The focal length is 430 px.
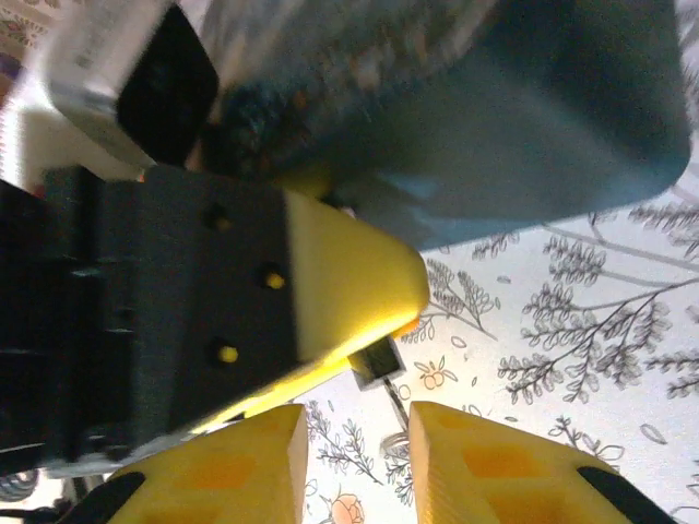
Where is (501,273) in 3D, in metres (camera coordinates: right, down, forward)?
(0.051, 0.004, 0.145)

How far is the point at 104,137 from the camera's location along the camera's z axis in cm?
12.4

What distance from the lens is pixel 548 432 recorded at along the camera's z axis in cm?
12.3

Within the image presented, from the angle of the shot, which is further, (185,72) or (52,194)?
(185,72)

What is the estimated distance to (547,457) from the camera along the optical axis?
66mm

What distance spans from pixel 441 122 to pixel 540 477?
0.060m

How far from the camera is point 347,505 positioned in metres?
0.173

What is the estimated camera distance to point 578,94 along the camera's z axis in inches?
2.87

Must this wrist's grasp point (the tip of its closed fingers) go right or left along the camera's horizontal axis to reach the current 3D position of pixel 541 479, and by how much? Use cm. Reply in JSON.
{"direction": "right", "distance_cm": 2.6}

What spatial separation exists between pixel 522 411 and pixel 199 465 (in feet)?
0.324

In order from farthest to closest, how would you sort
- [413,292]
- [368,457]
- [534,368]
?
[368,457]
[534,368]
[413,292]

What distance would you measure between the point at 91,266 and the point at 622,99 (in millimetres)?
112

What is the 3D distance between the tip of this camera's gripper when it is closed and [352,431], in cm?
9.5

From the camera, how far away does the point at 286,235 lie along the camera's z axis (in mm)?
88

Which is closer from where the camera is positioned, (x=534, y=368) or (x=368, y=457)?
(x=534, y=368)

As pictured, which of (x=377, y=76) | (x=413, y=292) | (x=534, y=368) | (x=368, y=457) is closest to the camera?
(x=377, y=76)

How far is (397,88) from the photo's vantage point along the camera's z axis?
0.071 m

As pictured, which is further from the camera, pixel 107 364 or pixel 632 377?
pixel 632 377

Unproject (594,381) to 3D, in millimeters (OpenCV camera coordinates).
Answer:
(67, 33, 117)

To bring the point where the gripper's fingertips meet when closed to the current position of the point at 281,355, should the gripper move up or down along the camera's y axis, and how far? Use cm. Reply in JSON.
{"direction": "up", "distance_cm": 1.8}

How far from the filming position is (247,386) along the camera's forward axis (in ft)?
0.266

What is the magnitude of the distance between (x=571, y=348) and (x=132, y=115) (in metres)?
0.143

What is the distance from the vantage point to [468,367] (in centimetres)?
14.7

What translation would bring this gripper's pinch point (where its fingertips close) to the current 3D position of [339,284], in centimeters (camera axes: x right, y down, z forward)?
(-0.4, -3.1, -0.5)

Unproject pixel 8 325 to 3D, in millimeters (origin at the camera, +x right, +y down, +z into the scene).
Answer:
(-61, 11, 75)

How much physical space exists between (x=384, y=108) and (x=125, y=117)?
8.2 centimetres

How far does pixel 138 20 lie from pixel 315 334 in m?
0.103
